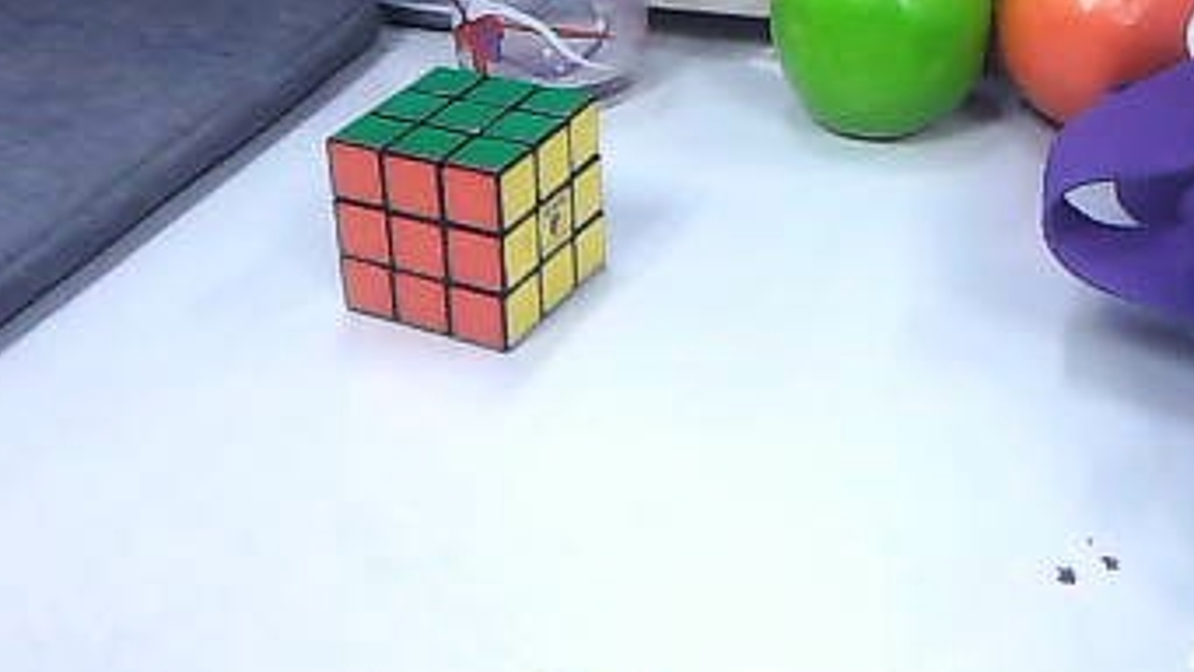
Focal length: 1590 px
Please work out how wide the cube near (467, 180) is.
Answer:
Probably around 79 mm.
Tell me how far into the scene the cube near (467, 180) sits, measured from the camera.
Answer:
It's 434 mm away.
